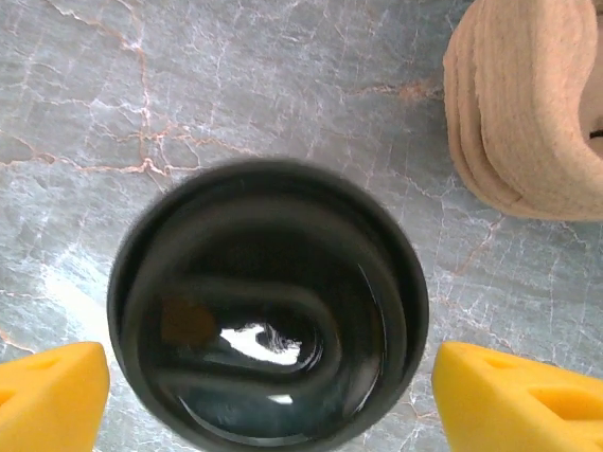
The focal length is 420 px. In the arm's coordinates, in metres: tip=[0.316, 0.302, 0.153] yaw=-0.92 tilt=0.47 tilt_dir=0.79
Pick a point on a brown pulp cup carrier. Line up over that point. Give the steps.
Brown pulp cup carrier: pixel (524, 57)
Going straight down, the gripper lands at: (273, 343)
Gap right in the picture ≈ 0.074 m
Gap up in the picture ≈ 0.078 m
Picture right, in the arm's axes = (cos(yaw), sin(yaw)) = (cos(-0.92), sin(-0.92)) = (0.606, -0.796)
Picture up, in the arm's axes = (-sin(yaw), cos(yaw)) = (0.796, 0.606)
Move = gap right × picture right + gap up × picture up = 0.074 × (0.606, -0.796) + 0.078 × (0.796, 0.606) = (0.107, -0.012) m
New position = tip + move = (0.316, 0.302) + (0.107, -0.012) = (0.423, 0.290) m
Length of the move = √(0.107² + (-0.012)²) = 0.108 m
Lined up already (within 0.02 m)? 0.108 ≥ 0.02, so no
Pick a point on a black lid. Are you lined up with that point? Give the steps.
Black lid: pixel (269, 308)
Going straight down, the gripper lands at: (273, 343)
Gap right in the picture ≈ -0.001 m
Gap up in the picture ≈ 0.009 m
Picture right, in the arm's axes = (cos(yaw), sin(yaw)) = (cos(-0.92), sin(-0.92)) = (0.606, -0.796)
Picture up, in the arm's axes = (-sin(yaw), cos(yaw)) = (0.796, 0.606)
Move = gap right × picture right + gap up × picture up = -0.001 × (0.606, -0.796) + 0.009 × (0.796, 0.606) = (0.007, 0.006) m
New position = tip + move = (0.316, 0.302) + (0.007, 0.006) = (0.323, 0.308) m
Length of the move = √(0.007² + 0.006²) = 0.009 m
Lined up (within 0.02 m)? 0.009 < 0.02, so yes
